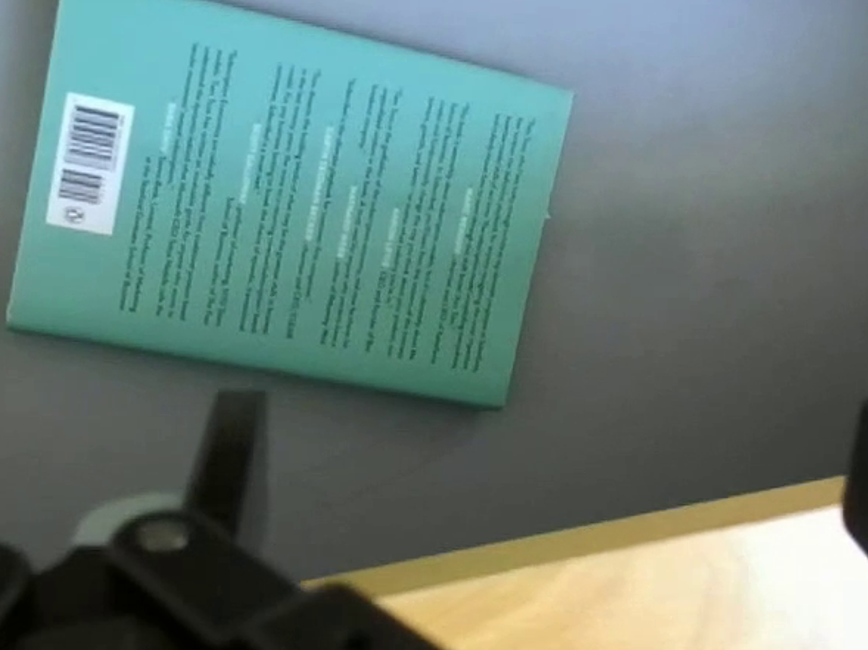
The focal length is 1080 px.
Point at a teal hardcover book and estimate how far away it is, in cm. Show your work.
Position in the image: (292, 182)
Edges: (36, 147), (541, 232)
Size in the image = √((541 - 36)² + (232 - 147)²) = 512 px
Actual size ≈ 23.4 cm
Depth = focal length · actual size / size in the image = 1080 · 23.4 / 512 = 49.4 cm
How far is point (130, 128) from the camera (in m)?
0.476
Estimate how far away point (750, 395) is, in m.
0.573
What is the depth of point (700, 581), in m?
0.318
